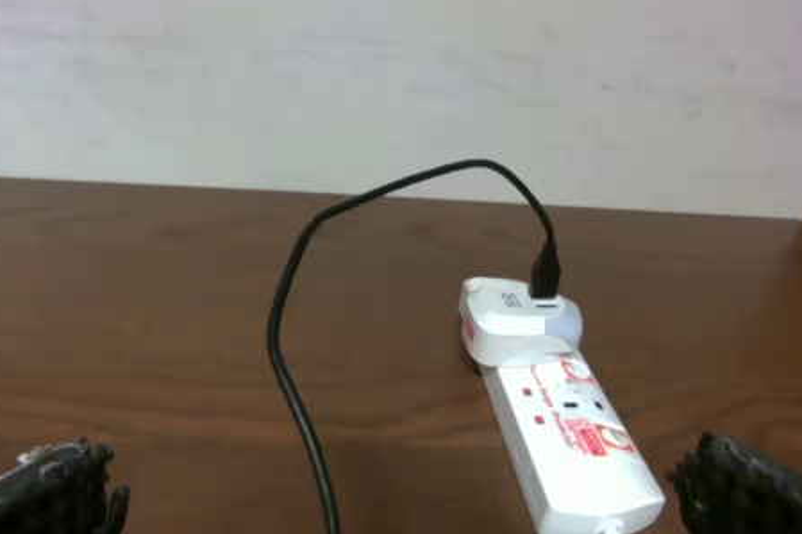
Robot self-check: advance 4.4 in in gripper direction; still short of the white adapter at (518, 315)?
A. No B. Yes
B.
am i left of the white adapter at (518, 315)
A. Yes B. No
A.
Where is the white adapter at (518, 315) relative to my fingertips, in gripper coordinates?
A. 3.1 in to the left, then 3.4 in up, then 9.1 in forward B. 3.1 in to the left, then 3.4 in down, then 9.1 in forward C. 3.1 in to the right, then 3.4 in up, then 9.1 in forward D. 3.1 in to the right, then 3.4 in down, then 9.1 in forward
D.
